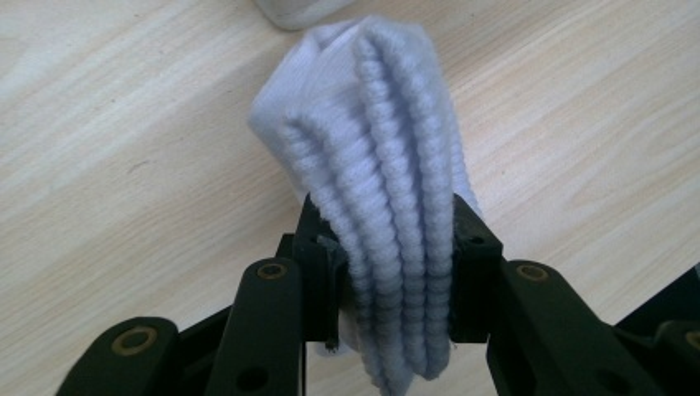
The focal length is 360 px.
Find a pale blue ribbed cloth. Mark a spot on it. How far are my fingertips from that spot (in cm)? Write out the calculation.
Where the fingertips would meet: at (380, 221), depth: about 11.4 cm
Pale blue ribbed cloth: at (380, 144), depth: about 7.7 cm
Ahead = object depth - fingertip depth = 7.7 - 11.4 = -3.7 cm
Right of the fingertips: about -0.3 cm
Down from the fingertips: about -1.9 cm
Straight-line distance = sqrt(ahead^2 + right^2 + down^2) = sqrt((-3.7)^2 + (-0.3)^2 + (-1.9)^2) = 4.2 cm
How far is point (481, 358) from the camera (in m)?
0.165
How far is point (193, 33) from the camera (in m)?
0.140
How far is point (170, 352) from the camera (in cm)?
5.9
